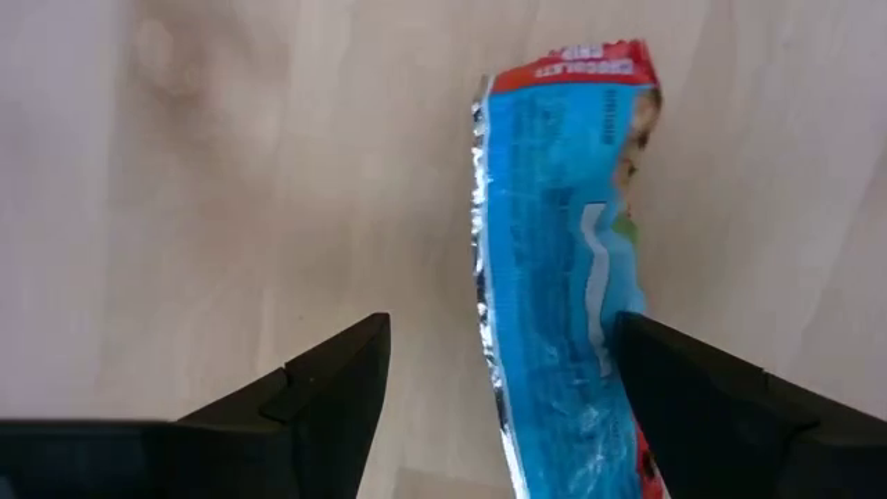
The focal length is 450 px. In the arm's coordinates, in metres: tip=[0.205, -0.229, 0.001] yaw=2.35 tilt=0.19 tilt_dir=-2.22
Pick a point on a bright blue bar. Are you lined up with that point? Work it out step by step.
Bright blue bar: at (563, 264)
Where the gripper would land: (489, 332)
Error right in the image ≈ 0.013 m
Error up in the image ≈ 0.021 m
Image right, in the arm's axes = (cos(yaw), sin(yaw)) = (cos(2.35), sin(2.35)) = (-0.703, 0.711)
Image up, in the arm's axes = (-sin(yaw), cos(yaw)) = (-0.711, -0.703)
Move = error right · image right + error up · image up = 0.013 · (-0.703, 0.711) + 0.021 · (-0.711, -0.703) = (-0.024, -0.006) m
Goal = tip + move = (0.205, -0.229) + (-0.024, -0.006) = (0.181, -0.235) m
Length of the move = √((-0.024)² + (-0.006)²) = 0.025 m
Lined up (within 0.02 m)? 0.025 ≥ 0.02, so no
